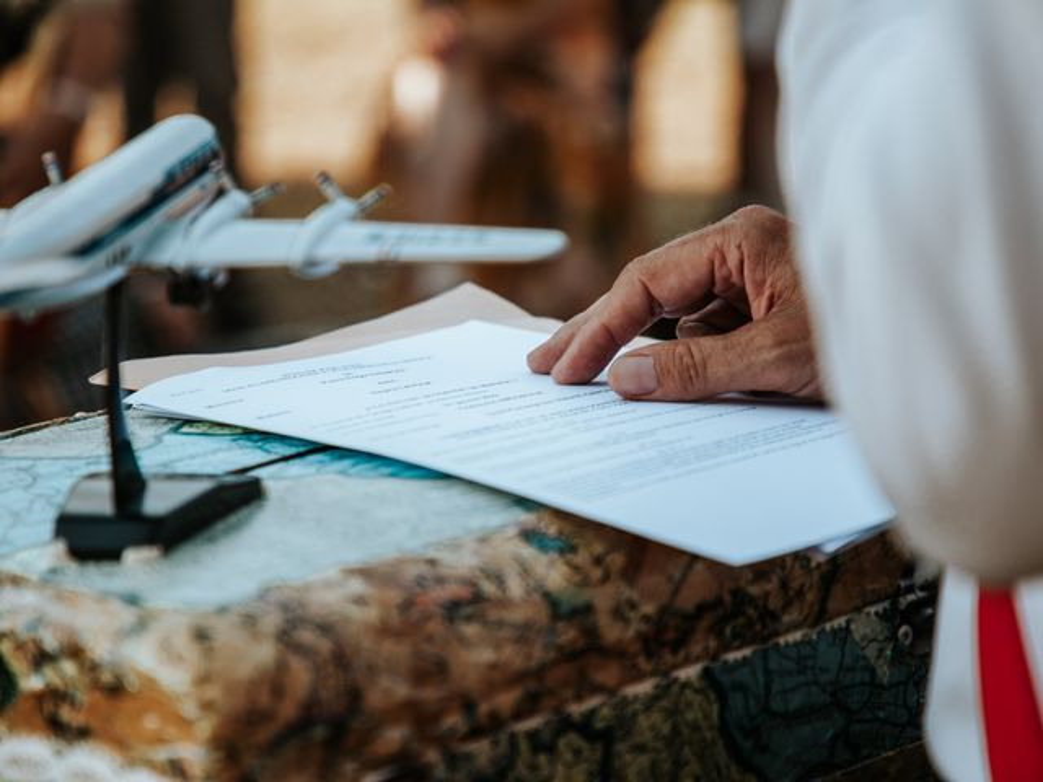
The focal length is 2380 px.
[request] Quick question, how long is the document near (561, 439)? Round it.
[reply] 35 cm.
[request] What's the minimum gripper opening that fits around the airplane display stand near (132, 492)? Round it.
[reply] 8 cm.
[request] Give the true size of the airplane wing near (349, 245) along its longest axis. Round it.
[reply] 19 cm.
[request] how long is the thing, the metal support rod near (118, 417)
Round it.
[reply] 10 cm.
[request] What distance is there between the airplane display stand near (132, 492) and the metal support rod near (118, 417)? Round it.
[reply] 4 cm.
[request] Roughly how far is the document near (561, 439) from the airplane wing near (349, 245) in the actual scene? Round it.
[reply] 13 cm.
